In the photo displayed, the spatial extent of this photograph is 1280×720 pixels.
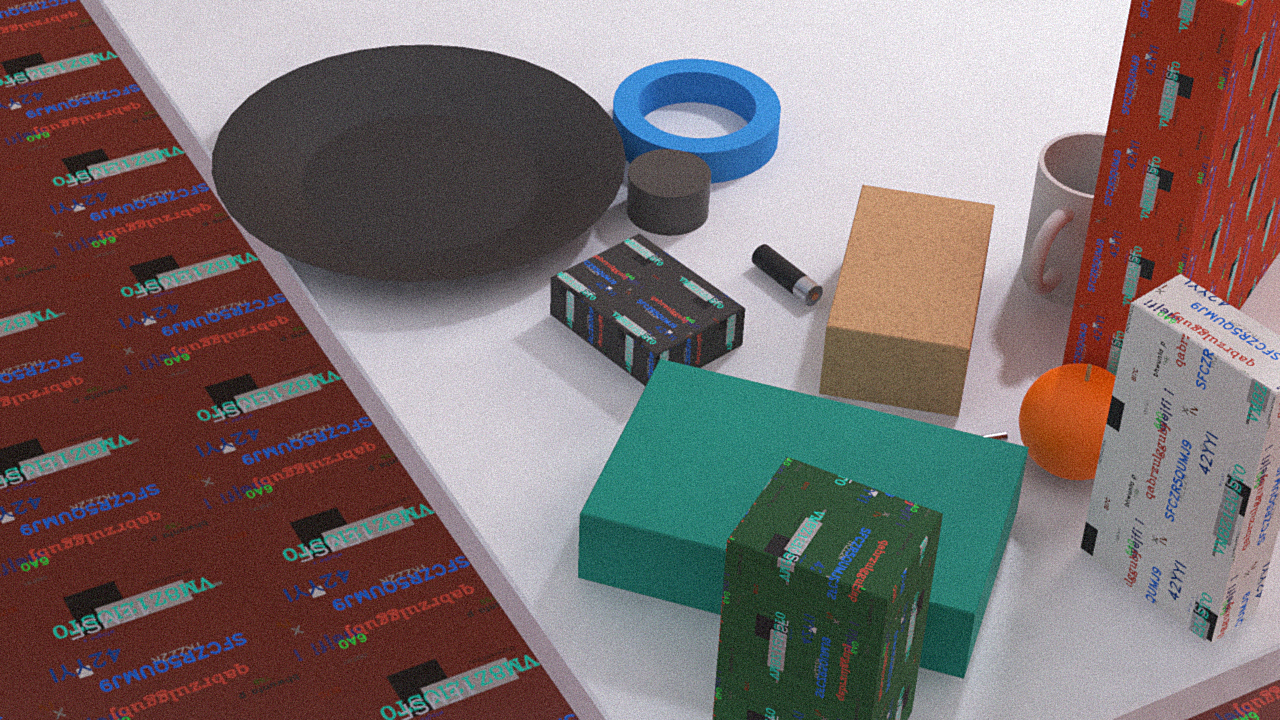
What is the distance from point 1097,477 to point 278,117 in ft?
1.934

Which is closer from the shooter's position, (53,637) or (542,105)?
(542,105)

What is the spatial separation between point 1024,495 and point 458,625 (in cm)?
92.8

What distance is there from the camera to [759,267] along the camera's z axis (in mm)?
1481

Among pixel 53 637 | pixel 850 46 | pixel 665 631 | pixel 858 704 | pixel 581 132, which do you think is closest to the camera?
pixel 858 704

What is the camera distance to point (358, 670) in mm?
2131

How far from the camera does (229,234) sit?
2.604 metres

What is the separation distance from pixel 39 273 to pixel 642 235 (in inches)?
49.00

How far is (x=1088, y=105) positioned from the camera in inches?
64.50

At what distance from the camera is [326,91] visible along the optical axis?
5.222 ft

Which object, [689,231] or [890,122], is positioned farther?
[890,122]

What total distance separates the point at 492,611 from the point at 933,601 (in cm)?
102.5

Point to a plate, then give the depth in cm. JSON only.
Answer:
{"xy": [418, 163], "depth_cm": 155.2}

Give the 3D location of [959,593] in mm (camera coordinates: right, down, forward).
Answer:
(157, 115, 1214)

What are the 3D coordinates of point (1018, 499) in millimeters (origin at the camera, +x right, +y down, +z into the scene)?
(202, 74, 1319)

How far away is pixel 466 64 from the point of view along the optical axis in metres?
1.615

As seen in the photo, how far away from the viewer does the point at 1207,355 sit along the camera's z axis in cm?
117.6

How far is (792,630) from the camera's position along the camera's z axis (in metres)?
1.124
